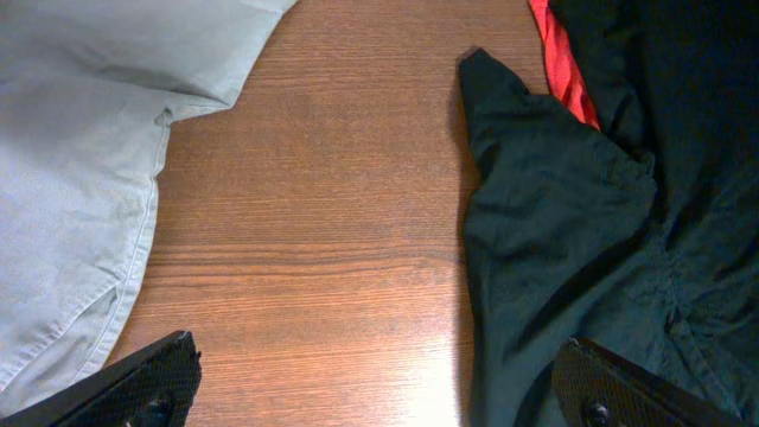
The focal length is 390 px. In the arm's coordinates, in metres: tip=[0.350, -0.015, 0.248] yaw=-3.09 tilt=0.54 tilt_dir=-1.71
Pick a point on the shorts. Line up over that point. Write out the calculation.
Shorts: pixel (71, 178)
Spot straight below the gripper: (344, 279)
Error right in the picture ~ -0.241 m
Error up in the picture ~ 0.087 m
Picture right, in the arm's axes = (cos(yaw), sin(yaw)) = (cos(-3.09), sin(-3.09)) = (-0.999, -0.052)
Picture up, in the arm's axes = (-sin(yaw), cos(yaw)) = (0.052, -0.999)
Move = error right * picture right + error up * picture up = -0.241 * (-0.999, -0.052) + 0.087 * (0.052, -0.999) = (0.245, -0.074) m
Goal = tip + move = (0.350, -0.015) + (0.245, -0.074) = (0.595, -0.089) m
Distance to move = sqrt(0.245**2 + (-0.074)**2) = 0.256 m
Lined up to begin with (within 0.02 m)? 0.256 >= 0.02, so no
